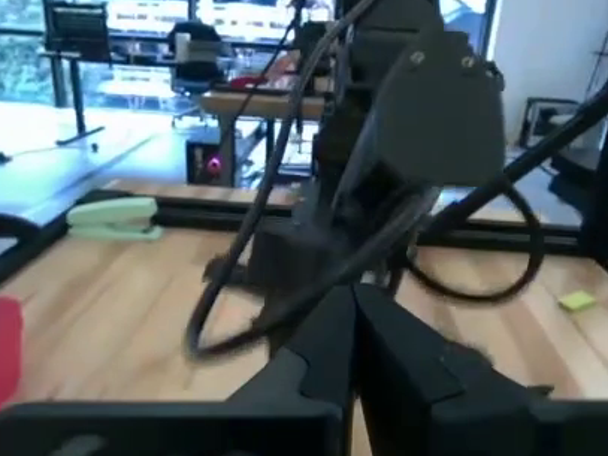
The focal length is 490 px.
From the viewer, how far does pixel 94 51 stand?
3636 millimetres

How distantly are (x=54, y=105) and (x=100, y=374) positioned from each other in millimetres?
4699

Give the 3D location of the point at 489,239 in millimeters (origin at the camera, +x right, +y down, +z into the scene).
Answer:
(256, 16, 669)

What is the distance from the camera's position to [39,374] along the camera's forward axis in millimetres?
397

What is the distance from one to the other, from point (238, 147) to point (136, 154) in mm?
1817

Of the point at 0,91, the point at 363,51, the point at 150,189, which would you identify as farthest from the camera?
the point at 0,91

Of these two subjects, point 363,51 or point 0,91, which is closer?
point 363,51

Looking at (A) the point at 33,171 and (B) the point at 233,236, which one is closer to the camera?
(B) the point at 233,236

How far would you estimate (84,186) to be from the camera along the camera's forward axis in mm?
3147

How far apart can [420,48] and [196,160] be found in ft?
8.070

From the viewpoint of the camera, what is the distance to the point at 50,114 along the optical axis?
14.605 feet

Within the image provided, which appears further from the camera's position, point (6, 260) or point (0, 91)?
point (0, 91)

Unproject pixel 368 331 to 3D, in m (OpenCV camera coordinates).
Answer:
(0.011, 0.018, 0.086)

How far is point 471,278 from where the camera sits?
590mm

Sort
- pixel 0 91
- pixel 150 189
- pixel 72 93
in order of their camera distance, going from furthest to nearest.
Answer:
pixel 0 91 → pixel 72 93 → pixel 150 189

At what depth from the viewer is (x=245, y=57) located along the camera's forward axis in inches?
157.65

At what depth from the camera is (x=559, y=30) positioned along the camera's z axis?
161.66 inches

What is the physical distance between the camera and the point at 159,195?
0.784m

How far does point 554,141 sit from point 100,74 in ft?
14.242

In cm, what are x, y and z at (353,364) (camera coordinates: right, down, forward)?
(0.8, 2.2, 7.8)

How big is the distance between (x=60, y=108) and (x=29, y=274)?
14.701ft

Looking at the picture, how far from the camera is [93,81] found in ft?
13.888

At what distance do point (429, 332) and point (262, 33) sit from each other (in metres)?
4.385
